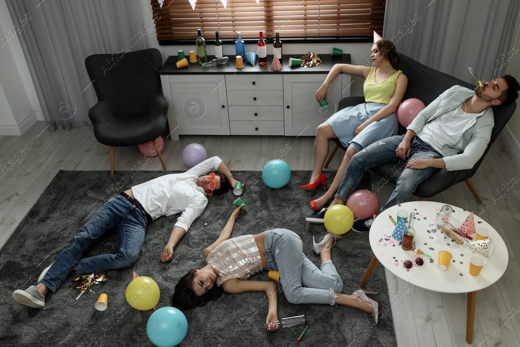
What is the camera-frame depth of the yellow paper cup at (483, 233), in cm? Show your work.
Edges: (476, 233), (490, 233)
True size parallel to the image plane ≈ 7.1 cm
Size in the image = 490 - 476 = 14 px
Focal length ≈ 400 px
Distance from the camera = focal length * true size / size in the image = 400 * 7.1 / 14 = 202.9 cm
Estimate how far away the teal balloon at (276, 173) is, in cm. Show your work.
Edges: (261, 174), (290, 174)
True size parallel to the image plane ≈ 21.4 cm
Size in the image = 290 - 261 = 29 px
Distance from the camera = focal length * true size / size in the image = 400 * 21.4 / 29 = 295.2 cm
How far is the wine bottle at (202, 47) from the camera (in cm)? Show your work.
Edges: (198, 29), (202, 65)
True size parallel to the image plane ≈ 31.4 cm
Size in the image = sqrt((202 - 198)^2 + (65 - 29)^2) = 36 px
Distance from the camera = focal length * true size / size in the image = 400 * 31.4 / 36 = 348.9 cm
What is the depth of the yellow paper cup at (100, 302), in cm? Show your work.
Edges: (102, 293), (102, 310)
True size parallel to the image plane ≈ 9.5 cm
Size in the image = 310 - 293 = 17 px
Distance from the camera = focal length * true size / size in the image = 400 * 9.5 / 17 = 223.5 cm
